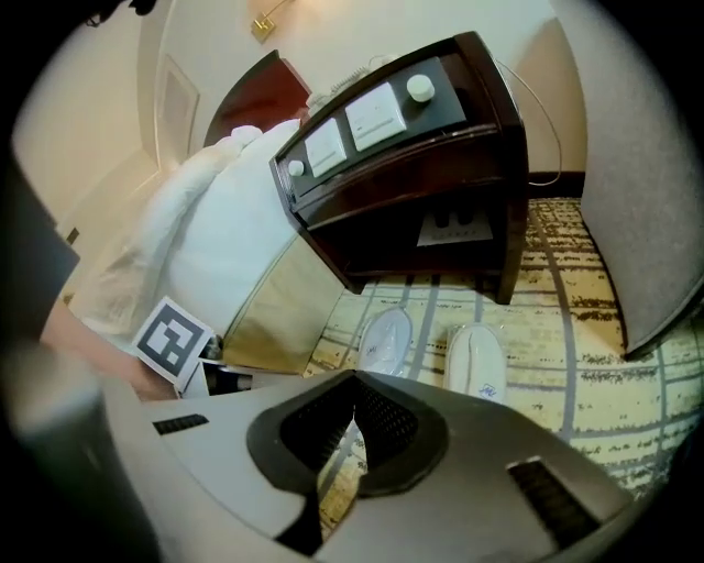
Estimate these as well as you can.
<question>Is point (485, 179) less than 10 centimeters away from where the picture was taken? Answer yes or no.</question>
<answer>No</answer>
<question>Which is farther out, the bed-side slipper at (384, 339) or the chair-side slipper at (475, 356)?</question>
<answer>The bed-side slipper</answer>
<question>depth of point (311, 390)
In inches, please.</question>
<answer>3.0 inches</answer>
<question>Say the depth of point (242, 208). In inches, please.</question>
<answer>13.9 inches</answer>
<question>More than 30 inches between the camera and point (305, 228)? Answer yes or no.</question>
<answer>No</answer>
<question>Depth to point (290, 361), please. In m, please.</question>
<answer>0.479 meters</answer>
